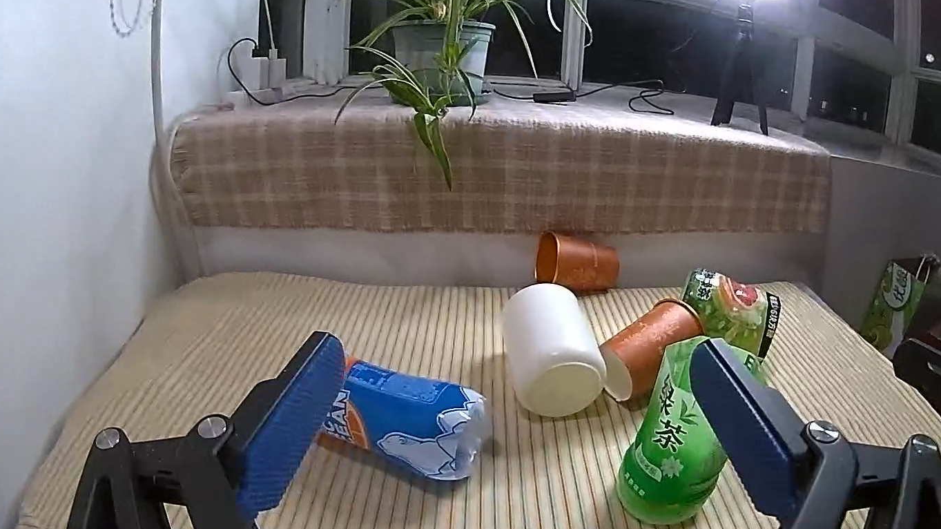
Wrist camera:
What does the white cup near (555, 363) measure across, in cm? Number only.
6.8
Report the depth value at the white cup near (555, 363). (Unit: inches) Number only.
11.3
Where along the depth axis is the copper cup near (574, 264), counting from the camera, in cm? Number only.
47.0
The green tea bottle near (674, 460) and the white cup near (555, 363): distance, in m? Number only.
0.113
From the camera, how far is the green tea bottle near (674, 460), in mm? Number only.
194
